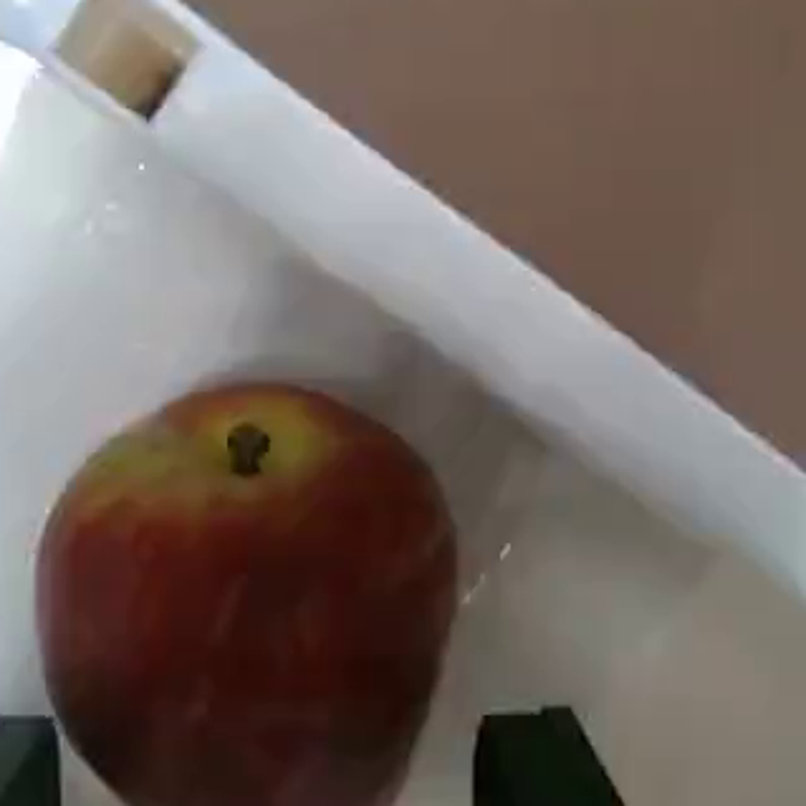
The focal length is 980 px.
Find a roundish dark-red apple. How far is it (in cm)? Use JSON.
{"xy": [248, 635], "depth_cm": 14.0}
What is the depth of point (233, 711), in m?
0.142
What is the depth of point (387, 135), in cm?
19.3
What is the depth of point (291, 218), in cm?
8.6
